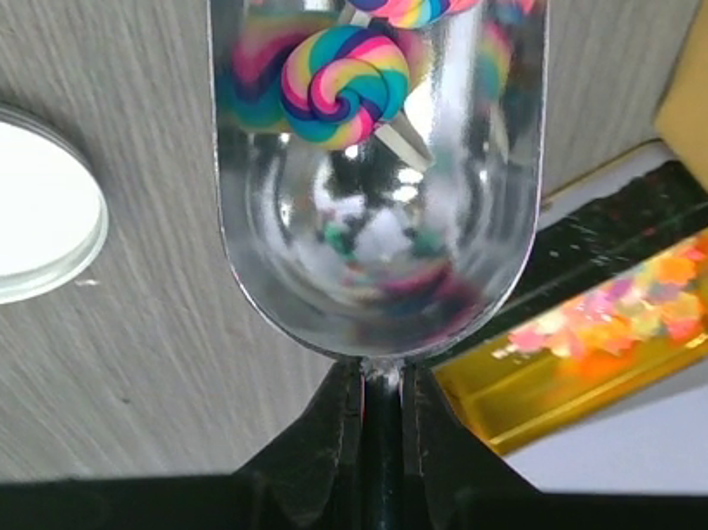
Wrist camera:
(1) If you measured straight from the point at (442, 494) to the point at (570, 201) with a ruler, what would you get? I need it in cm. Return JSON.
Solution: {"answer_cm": 27}
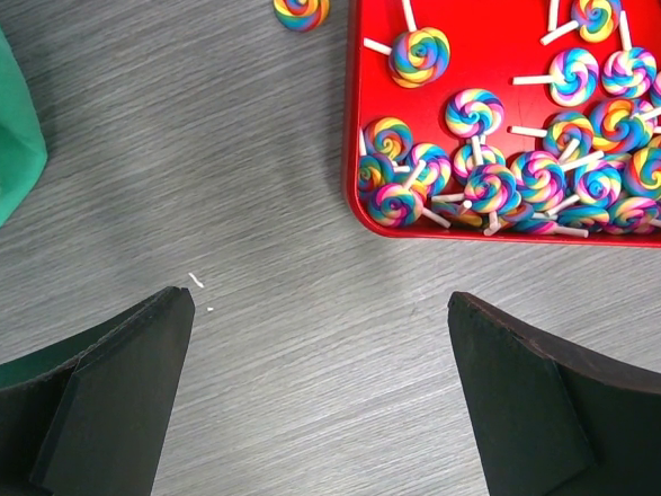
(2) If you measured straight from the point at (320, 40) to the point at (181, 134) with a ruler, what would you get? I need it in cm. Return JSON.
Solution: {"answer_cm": 9}
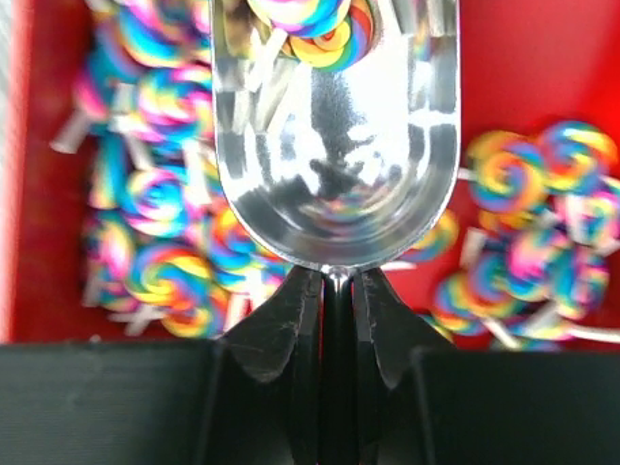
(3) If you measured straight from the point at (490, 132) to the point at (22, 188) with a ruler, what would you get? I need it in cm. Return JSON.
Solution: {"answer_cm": 14}
